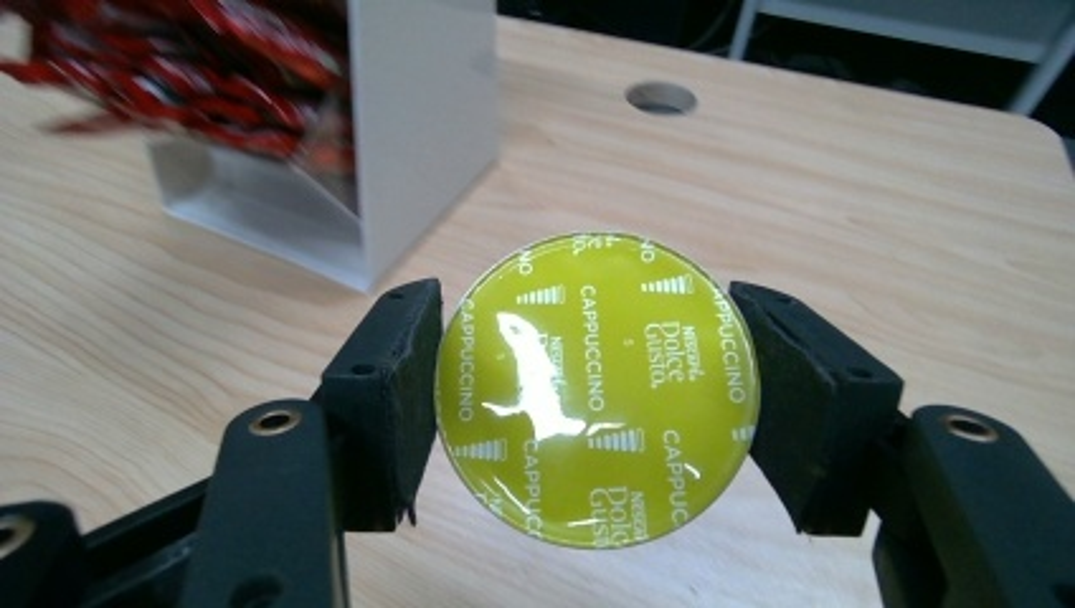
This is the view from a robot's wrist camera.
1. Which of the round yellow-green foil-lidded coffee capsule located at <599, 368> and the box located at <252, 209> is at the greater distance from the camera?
Probably the box.
